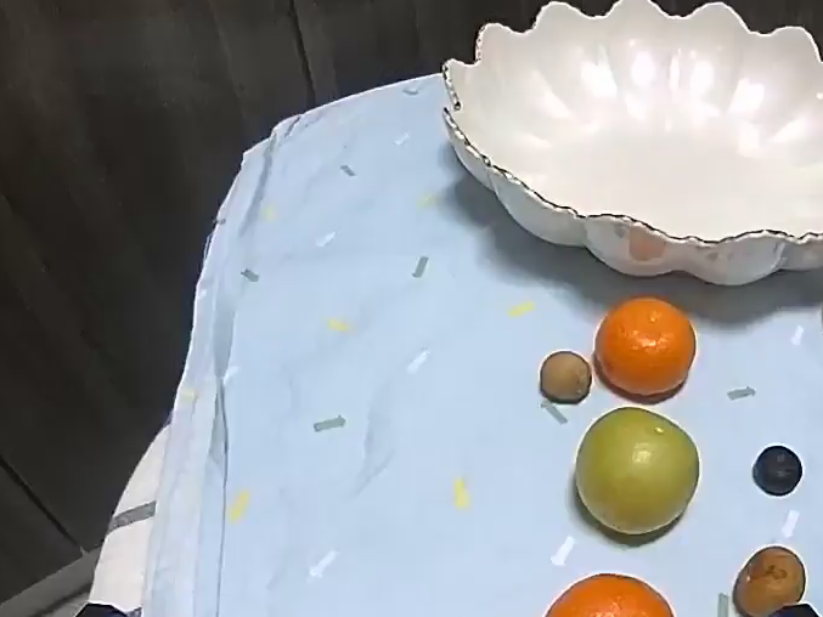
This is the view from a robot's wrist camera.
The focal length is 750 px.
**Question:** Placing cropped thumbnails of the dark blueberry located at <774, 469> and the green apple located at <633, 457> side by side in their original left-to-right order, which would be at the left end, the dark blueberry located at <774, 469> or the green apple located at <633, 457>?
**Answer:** the green apple

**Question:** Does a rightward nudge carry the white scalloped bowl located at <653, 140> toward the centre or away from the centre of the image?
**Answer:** away from the centre

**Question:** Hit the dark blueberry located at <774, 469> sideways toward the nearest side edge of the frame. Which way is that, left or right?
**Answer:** right

